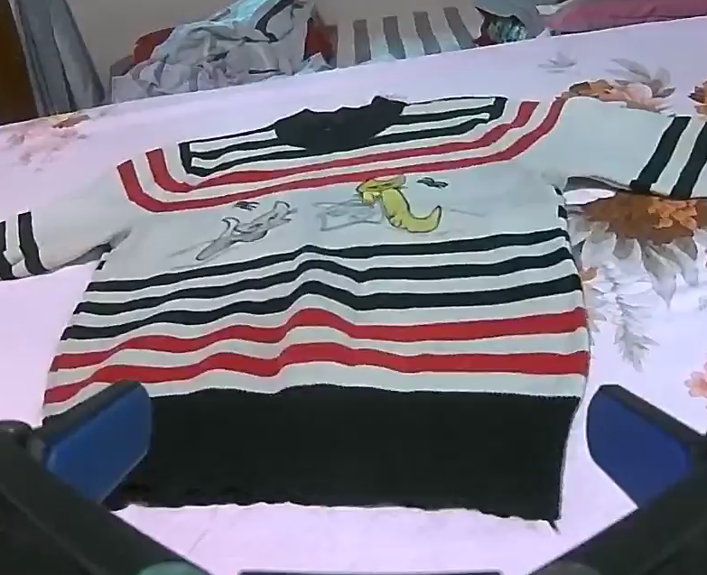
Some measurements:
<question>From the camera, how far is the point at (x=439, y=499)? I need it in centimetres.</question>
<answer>35.8cm</answer>
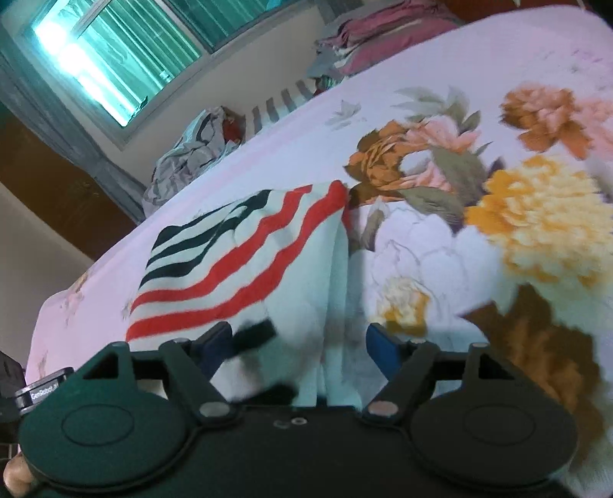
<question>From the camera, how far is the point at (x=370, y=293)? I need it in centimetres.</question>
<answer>18.2cm</answer>
